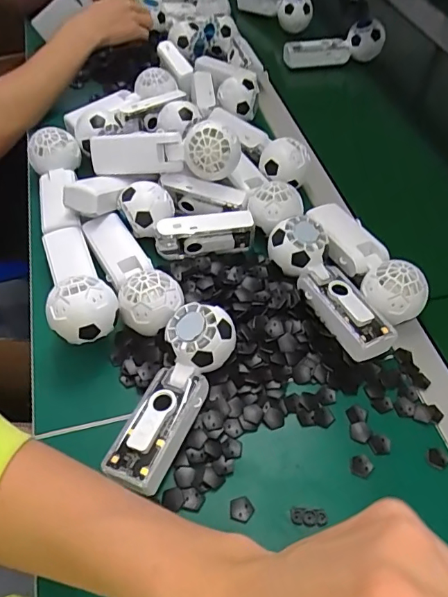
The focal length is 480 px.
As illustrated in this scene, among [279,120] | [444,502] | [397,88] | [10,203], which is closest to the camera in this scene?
[444,502]

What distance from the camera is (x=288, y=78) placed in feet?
2.880

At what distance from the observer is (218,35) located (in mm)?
811

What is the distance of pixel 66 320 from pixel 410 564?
1.145 ft

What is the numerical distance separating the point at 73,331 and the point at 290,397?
0.206 meters

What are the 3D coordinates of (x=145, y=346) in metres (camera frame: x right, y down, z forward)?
(-0.078, 0.048, 0.475)

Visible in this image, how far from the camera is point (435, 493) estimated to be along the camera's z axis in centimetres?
38.6

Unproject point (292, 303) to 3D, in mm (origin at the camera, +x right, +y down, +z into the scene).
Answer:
(68, 5, 477)

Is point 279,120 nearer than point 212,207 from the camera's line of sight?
No

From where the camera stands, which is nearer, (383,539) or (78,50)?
(383,539)

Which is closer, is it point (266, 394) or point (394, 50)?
point (266, 394)

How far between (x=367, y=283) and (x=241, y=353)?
14.6 centimetres

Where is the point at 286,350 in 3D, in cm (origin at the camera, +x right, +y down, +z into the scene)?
(6.0, 5.0, 45.7)

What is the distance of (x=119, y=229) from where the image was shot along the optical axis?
0.543m

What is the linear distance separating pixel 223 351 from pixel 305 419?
96 mm

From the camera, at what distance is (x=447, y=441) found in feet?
1.353

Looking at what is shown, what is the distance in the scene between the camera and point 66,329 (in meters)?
0.431

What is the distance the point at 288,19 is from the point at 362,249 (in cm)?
58.6

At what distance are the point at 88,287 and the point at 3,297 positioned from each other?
3.687 ft

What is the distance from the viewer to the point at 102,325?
17.20 inches

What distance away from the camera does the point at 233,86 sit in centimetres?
68.6

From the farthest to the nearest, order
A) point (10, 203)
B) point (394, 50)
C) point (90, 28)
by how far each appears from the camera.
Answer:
point (394, 50) → point (10, 203) → point (90, 28)

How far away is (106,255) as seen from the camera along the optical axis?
0.526m
